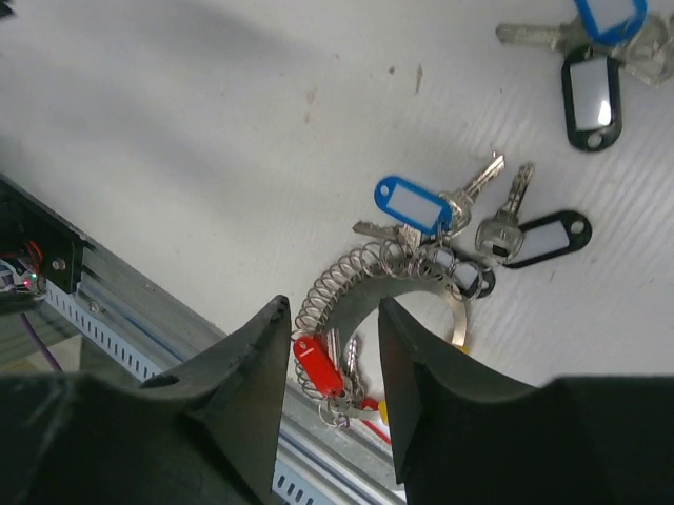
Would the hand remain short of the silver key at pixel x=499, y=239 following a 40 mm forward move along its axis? Yes
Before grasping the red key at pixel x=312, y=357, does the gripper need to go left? Yes
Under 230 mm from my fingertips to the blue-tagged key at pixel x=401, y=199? Yes
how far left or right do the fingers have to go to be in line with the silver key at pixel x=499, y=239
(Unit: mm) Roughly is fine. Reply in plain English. Measured sideways from the fingers, the position of the silver key at pixel x=499, y=239 is 89 mm to the right.
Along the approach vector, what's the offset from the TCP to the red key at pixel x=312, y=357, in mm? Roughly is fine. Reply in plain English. In the gripper's forward direction, the gap from the tips to the red key at pixel x=312, y=357 measures 49 mm.
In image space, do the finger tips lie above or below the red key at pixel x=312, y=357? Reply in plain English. The finger tips appear above the red key at pixel x=312, y=357 in the photo.
